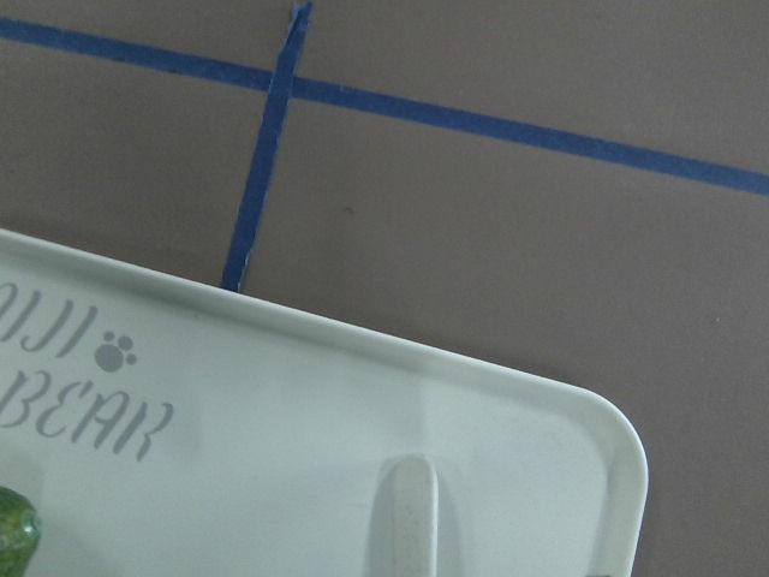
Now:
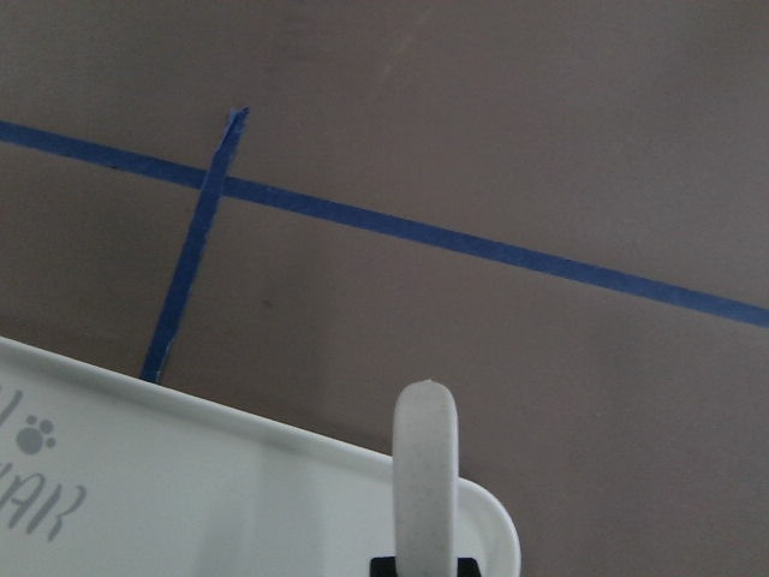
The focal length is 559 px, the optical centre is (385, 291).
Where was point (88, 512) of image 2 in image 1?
[175, 430]
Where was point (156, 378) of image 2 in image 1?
[237, 289]
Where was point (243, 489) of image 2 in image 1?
[335, 402]
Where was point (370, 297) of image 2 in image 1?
[456, 200]
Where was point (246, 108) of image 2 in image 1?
[310, 3]
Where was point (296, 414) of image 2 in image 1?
[384, 324]
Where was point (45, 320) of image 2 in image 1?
[115, 234]
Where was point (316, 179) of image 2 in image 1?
[391, 76]
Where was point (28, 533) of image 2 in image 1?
[115, 452]
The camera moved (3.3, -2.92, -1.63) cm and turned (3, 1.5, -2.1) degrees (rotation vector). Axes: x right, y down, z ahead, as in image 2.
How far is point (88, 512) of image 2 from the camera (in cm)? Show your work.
In image 1: (175, 430)
Lens distortion: small
With the camera's turn undone = (175, 430) rotated by (-3, -1.5, 2.1) degrees = (149, 455)
Shift in x = 149 − 88 = 61 px
Pixels from centre = 149 − 385 = -236 px
Depth = (focal length × move right − pixels from centre × move ahead) / shift = (559 × 3.3 − (-236) × (-1.63)) / 61 = (1844.7 − 384.68) / 61 = 1460.02 / 61 = 23.9 cm
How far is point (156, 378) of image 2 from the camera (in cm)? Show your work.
In image 1: (237, 289)
Lens distortion: small
With the camera's turn undone = (237, 289) rotated by (-3, -1.5, 2.1) degrees = (221, 313)
Shift in x = 221 − 156 = 65 px
Pixels from centre = 221 − 385 = -164 px
Depth = (focal length × move right − pixels from centre × move ahead) / shift = (559 × 3.3 − (-164) × (-1.63)) / 65 = (1844.7 − 267.32) / 65 = 1577.38 / 65 = 24.3 cm
